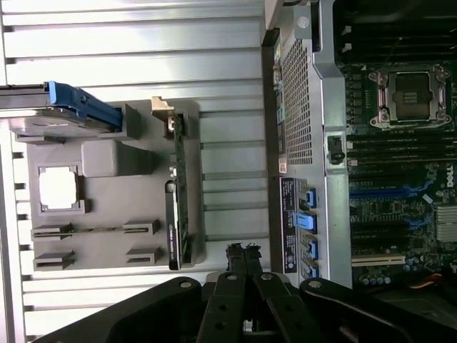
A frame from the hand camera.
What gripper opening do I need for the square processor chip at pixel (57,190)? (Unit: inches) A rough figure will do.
roughly 2 inches
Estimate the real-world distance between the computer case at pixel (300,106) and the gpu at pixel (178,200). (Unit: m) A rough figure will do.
roughly 0.15 metres
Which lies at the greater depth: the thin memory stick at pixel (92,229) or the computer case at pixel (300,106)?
the thin memory stick
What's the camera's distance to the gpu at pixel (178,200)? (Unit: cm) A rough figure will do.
roughly 28 centimetres
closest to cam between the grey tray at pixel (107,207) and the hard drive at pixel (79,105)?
the hard drive
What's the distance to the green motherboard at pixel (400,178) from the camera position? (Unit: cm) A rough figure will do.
roughly 35 centimetres
